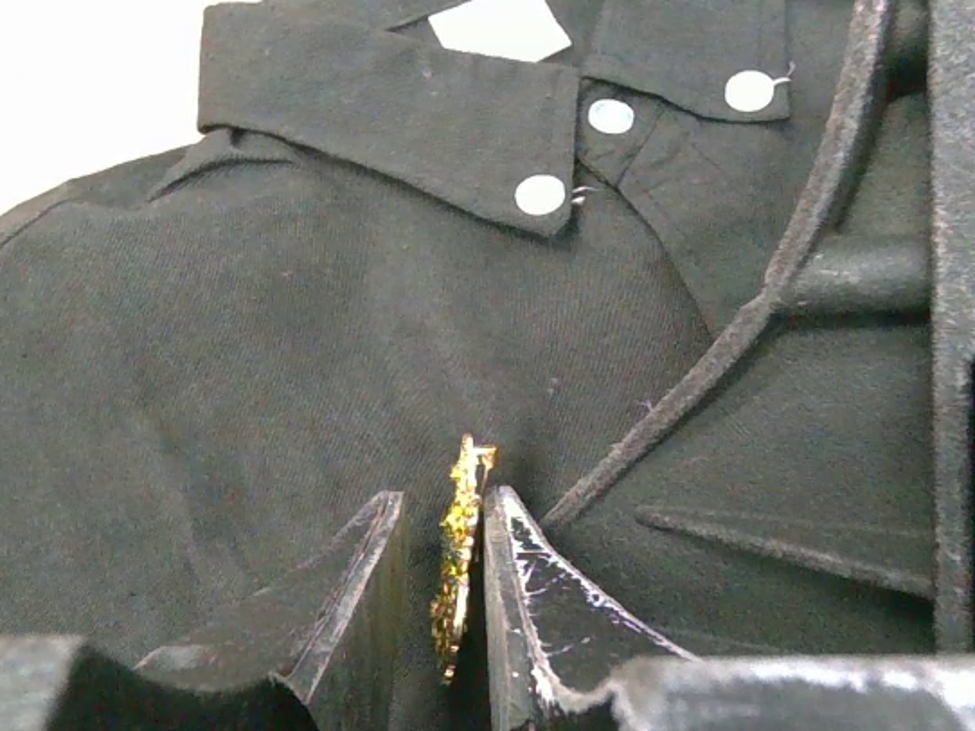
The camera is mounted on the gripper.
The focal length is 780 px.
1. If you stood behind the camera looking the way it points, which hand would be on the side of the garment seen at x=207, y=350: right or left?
left
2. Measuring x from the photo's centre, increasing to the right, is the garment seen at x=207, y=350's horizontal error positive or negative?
negative
